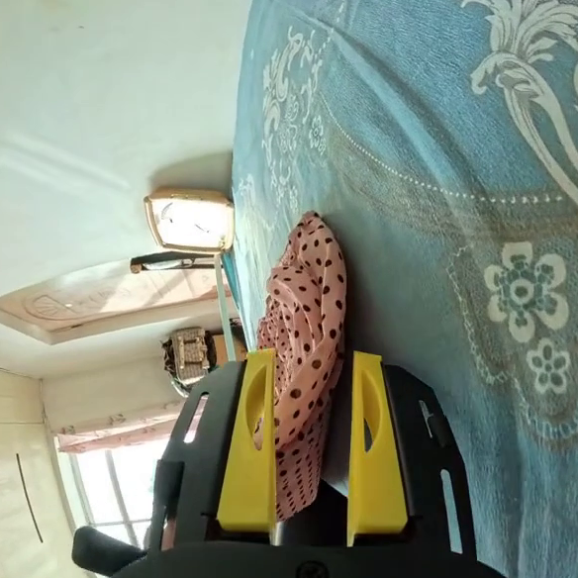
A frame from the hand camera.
What's the distance from my viewpoint to the spot at pixel (524, 508)?
1. 7.1cm
2. 4.8cm

1

distance camera the spot at pixel (249, 212)
1. 93.5cm
2. 45.5cm
3. 192.1cm
4. 22.2cm

1

distance the spot at pixel (191, 376) and the spot at pixel (443, 196)
1. 327.3cm
2. 469.6cm

1

Find the depth of the spot at pixel (191, 376).
1. 299.9cm
2. 1189.7cm
3. 597.3cm
4. 2369.5cm

1

quick q: the spot at pixel (443, 196) under 6cm from the cam?
1. No
2. Yes

1

What distance is the spot at pixel (543, 281) from the camera at?
1. 8.8cm
2. 5.7cm

1

Tell me how far it is between the spot at pixel (131, 515) and the spot at pixel (543, 281).
1. 539.7cm
2. 374.3cm
3. 259.6cm

1

How far back from the lens is the spot at pixel (135, 403)?
1. 353.6cm
2. 761.4cm
3. 518.9cm

1

